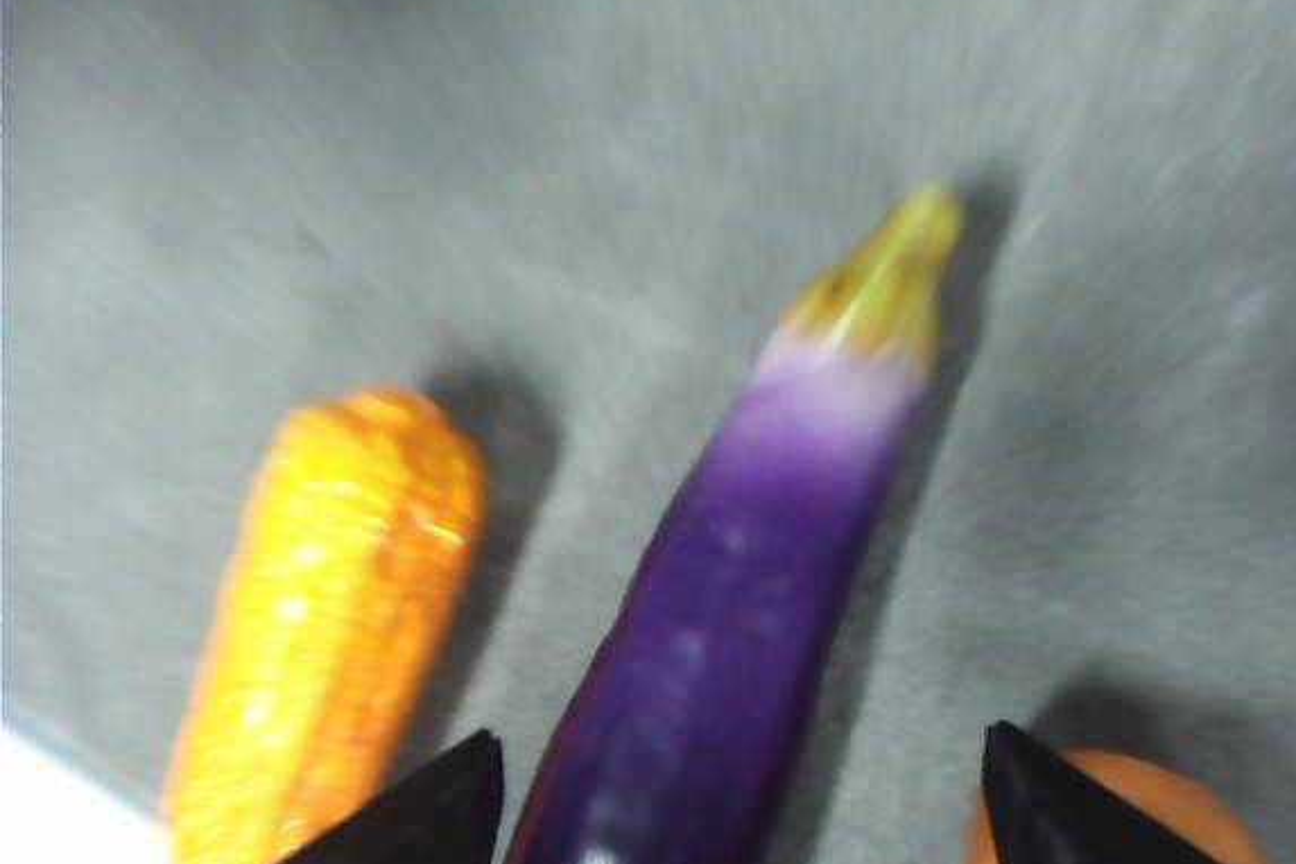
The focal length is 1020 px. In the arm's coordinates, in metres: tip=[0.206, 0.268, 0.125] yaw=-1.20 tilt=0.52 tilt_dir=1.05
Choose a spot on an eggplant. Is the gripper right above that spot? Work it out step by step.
Eggplant: at (724, 634)
Where the gripper would land: (903, 668)
Error right in the image ≈ -0.023 m
Error up in the image ≈ 0.010 m
Image right, in the arm's axes = (cos(yaw), sin(yaw)) = (cos(-1.20), sin(-1.20)) = (0.362, -0.932)
Image up, in the arm's axes = (-sin(yaw), cos(yaw)) = (0.932, 0.362)
Move = error right * image right + error up * image up = -0.023 * (0.362, -0.932) + 0.010 * (0.932, 0.362) = (0.001, 0.025) m
New position = tip + move = (0.206, 0.268) + (0.001, 0.025) = (0.207, 0.293) m
Length of the move = sqrt(0.001^2 + 0.025^2) = 0.025 m
Lined up (within 0.02 m)? 0.025 >= 0.02, so no
